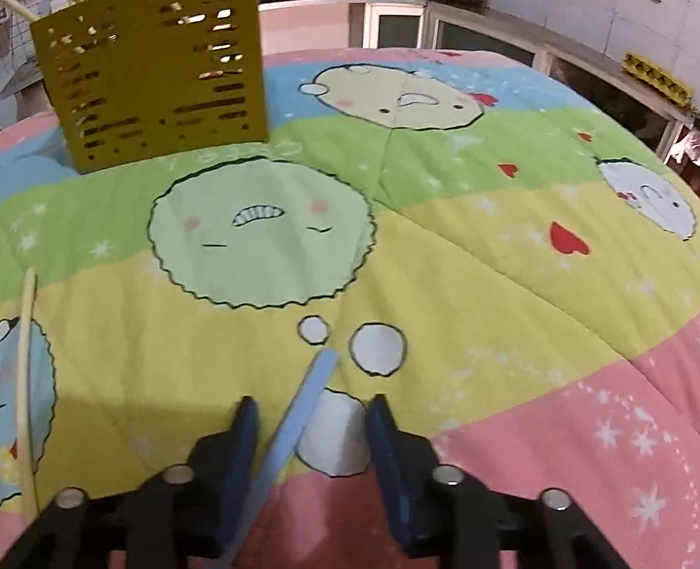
(1) please estimate depth for the spot at x=302, y=62
Solution: 33.8 cm
(2) How much distance lies between the spot at x=427, y=489 and the spot at x=302, y=62, point to point?
Solution: 38.8 cm
(3) Ranking the spot at x=427, y=489 and the spot at x=530, y=404 by distance from the camera, which comes out farther?
Solution: The spot at x=530, y=404
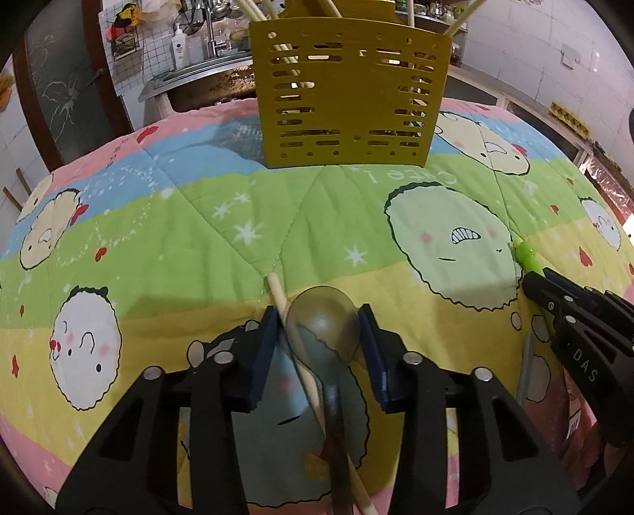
(4) please estimate depth for the spot at x=140, y=156
Solution: 23.0 cm
(5) How much distance lies between the spot at x=140, y=156 and the spot at x=317, y=121, point to point?
Solution: 22.7 cm
(6) Ranking the spot at x=170, y=92 and the spot at x=473, y=174 by distance from the camera, which comes out farther?
Solution: The spot at x=170, y=92
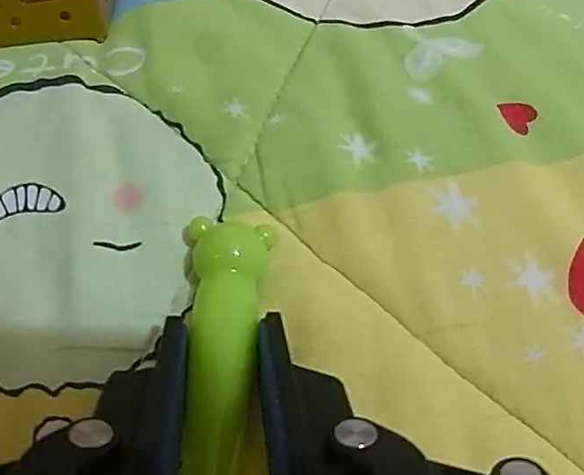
(7) please estimate depth for the spot at x=53, y=329
Solution: 12.7 cm
(8) How much distance lies between the spot at x=53, y=329 and the spot at x=481, y=443, point to point?
Solution: 10.7 cm
(9) Ranking the spot at x=202, y=343 and the spot at x=298, y=155 by distance from the camera, which comes out farther?
Solution: The spot at x=298, y=155
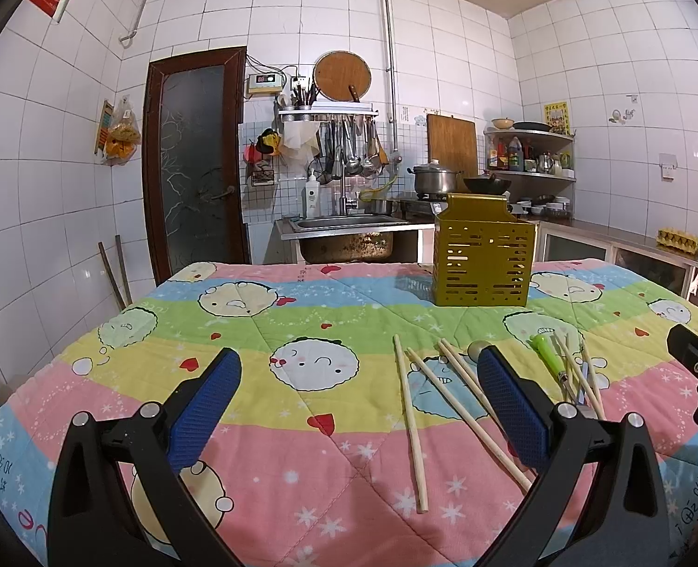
(10) please estimate depth for the spot at x=184, y=139
Solution: 135.1 cm
(11) How much distance lies between the spot at x=184, y=139 and the spot at x=448, y=286, point to point?
Solution: 169.7 cm
(12) Ranking the spot at x=163, y=247 and the spot at x=192, y=296 by distance from the camera, which comes out farther?
Solution: The spot at x=163, y=247
